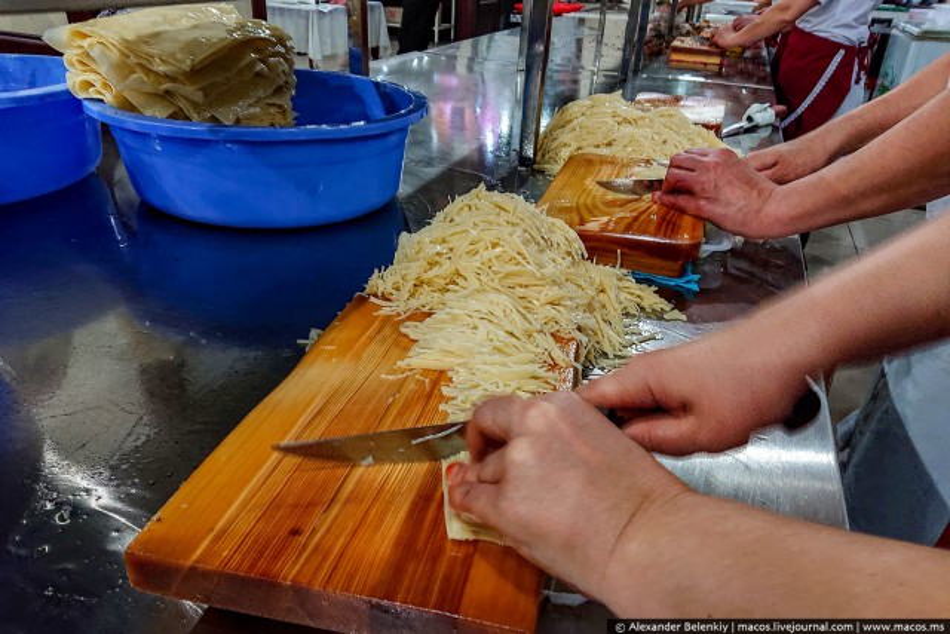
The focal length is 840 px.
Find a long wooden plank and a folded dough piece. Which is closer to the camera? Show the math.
Long wooden plank: pixel (621, 219), depth ~ 95.0 cm
Folded dough piece: pixel (456, 518), depth ~ 56.1 cm
Depths: 56.1 < 95.0
Answer: folded dough piece
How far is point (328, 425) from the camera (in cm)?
63.8
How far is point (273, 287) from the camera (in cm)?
85.5
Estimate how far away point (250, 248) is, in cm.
92.8
